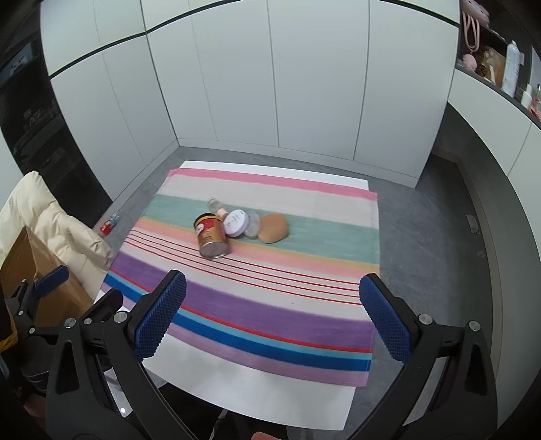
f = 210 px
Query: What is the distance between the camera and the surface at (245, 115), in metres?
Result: 1.182 m
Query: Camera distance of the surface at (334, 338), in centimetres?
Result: 27.4 cm
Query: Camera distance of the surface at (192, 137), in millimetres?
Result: 1478 mm
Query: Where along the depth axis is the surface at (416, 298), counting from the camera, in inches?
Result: 27.0 in
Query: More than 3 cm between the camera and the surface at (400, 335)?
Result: yes
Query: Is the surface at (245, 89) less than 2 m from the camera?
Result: yes
